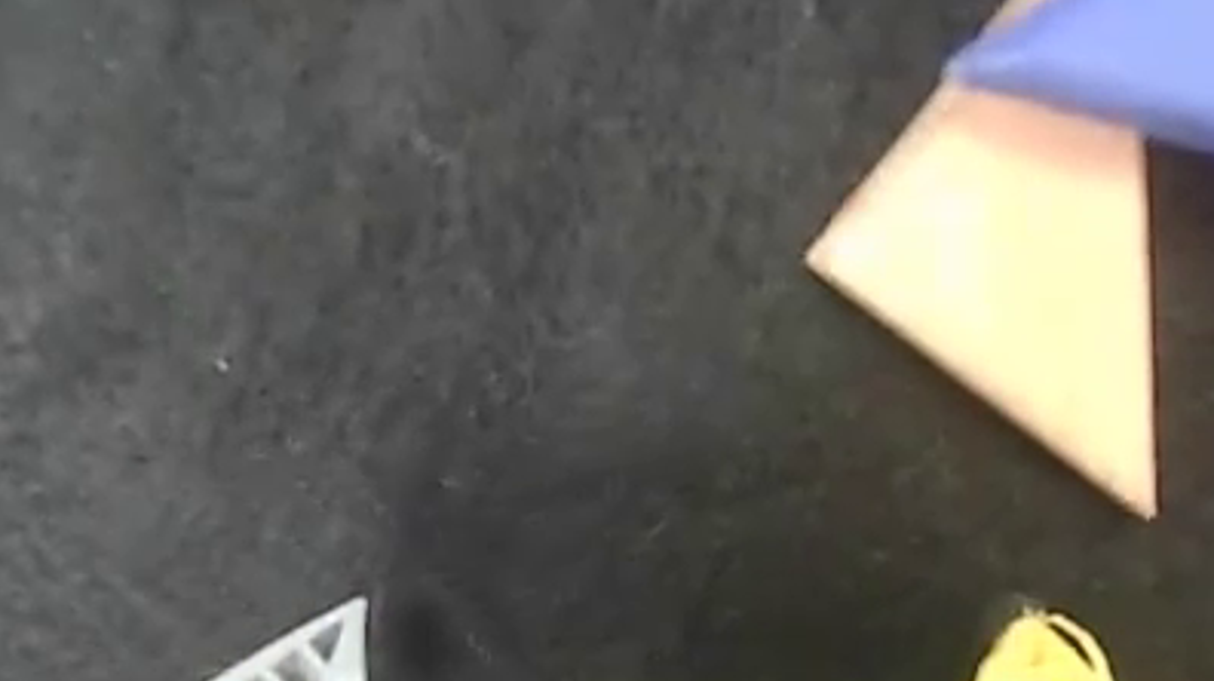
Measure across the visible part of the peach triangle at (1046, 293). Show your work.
Real size: about 2.2 cm
Endpoints: (973, 392), (1141, 169)
Size in the image = sqrt((1141 - 973)^2 + (392 - 169)^2) = 279 px
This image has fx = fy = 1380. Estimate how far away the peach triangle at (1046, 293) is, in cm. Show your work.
Depth = focal length * real size / size in the image = 1380 * 2.2 / 279 = 10.9 cm
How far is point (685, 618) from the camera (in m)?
0.13
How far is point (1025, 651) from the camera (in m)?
0.12
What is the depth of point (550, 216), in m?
0.12
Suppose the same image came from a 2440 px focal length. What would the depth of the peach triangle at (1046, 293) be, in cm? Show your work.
Depth = focal length * real size / size in the image = 2440 * 2.2 / 279 = 19.2 cm
